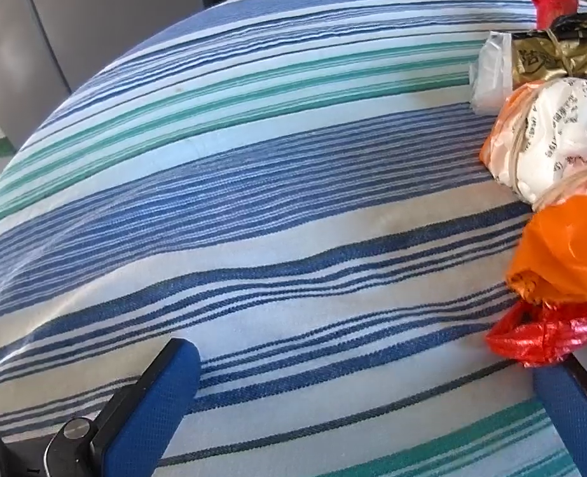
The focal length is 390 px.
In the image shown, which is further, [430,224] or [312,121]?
[312,121]

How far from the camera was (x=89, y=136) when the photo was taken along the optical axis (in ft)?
0.605

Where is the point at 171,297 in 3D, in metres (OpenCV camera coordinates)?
(-0.040, 0.019, 0.122)

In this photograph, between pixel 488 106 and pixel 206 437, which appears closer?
pixel 206 437

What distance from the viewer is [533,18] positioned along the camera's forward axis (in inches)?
8.43

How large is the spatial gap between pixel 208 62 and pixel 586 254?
0.688 feet

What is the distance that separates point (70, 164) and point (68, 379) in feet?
0.362

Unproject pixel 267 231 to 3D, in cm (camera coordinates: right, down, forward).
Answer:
(-0.9, -0.2, 13.2)

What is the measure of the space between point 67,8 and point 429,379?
2.930ft

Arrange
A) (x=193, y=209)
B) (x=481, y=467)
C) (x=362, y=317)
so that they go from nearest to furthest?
(x=481, y=467) < (x=362, y=317) < (x=193, y=209)

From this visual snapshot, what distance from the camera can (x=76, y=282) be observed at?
131 millimetres

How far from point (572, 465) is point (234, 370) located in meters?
0.099

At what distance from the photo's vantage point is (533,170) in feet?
0.294

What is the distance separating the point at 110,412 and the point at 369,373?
0.221 feet

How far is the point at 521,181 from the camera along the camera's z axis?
98mm

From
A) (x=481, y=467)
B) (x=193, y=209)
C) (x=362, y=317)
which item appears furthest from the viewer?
(x=193, y=209)

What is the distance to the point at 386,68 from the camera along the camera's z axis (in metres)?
0.181

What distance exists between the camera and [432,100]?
0.530ft

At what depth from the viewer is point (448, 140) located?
0.477 feet

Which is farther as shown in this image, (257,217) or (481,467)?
(257,217)

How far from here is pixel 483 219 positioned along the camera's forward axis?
0.399 ft

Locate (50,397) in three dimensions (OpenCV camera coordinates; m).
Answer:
(-0.085, 0.053, 0.107)

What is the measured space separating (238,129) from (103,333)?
10.0cm
